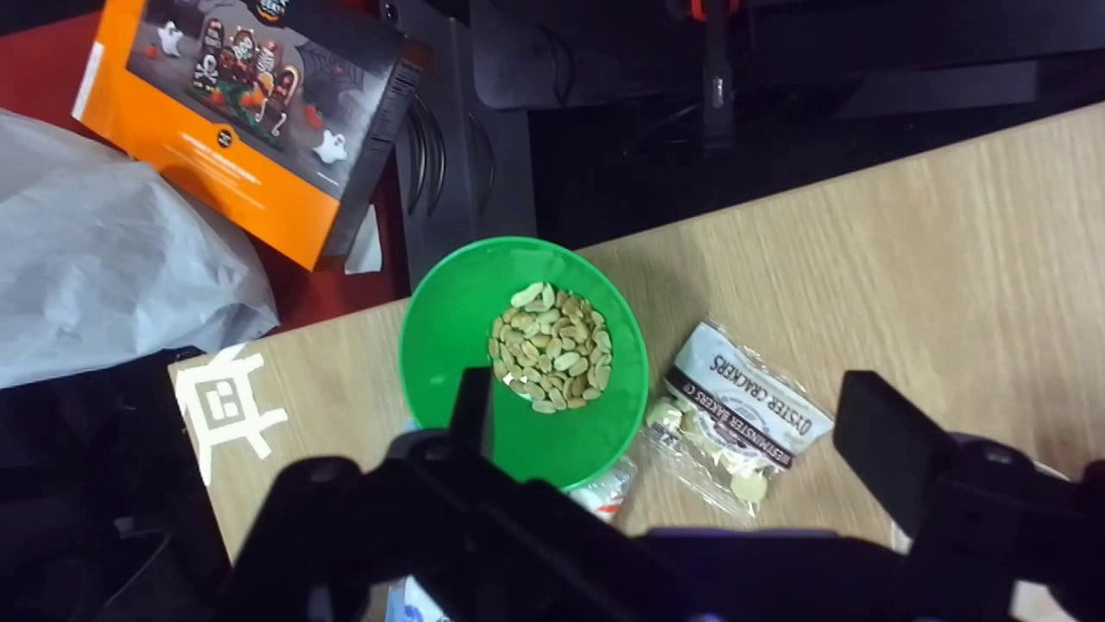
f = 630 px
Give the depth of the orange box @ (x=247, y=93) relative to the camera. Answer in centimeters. Approximately 67.2 centimeters
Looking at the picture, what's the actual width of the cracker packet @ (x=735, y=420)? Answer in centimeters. Approximately 9.8 centimeters
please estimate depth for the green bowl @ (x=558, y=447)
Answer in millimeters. Approximately 426 millimeters
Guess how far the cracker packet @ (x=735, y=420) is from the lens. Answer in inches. Approximately 16.1 inches
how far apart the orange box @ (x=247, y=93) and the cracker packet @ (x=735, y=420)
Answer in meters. Approximately 0.595 meters
